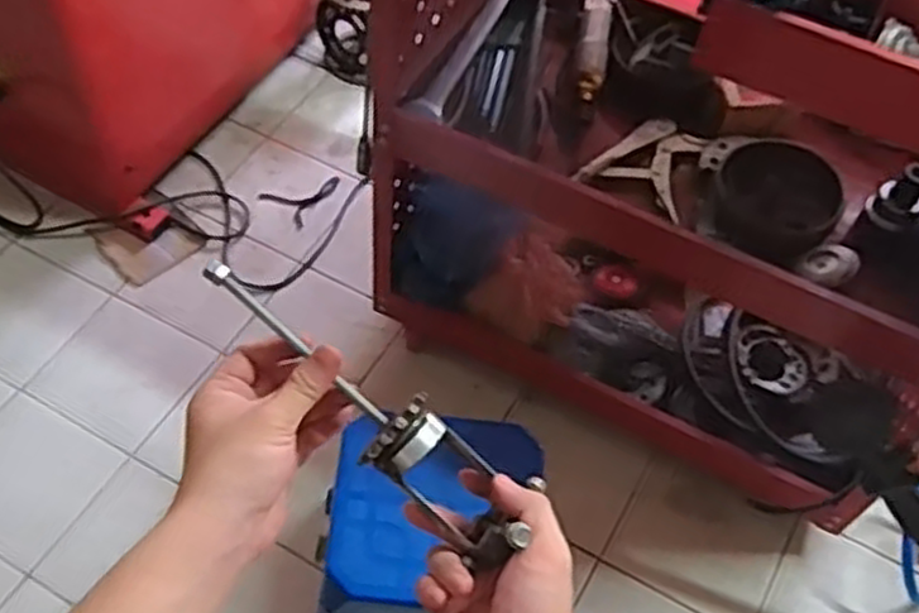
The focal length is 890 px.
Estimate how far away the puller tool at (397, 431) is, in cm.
55.3
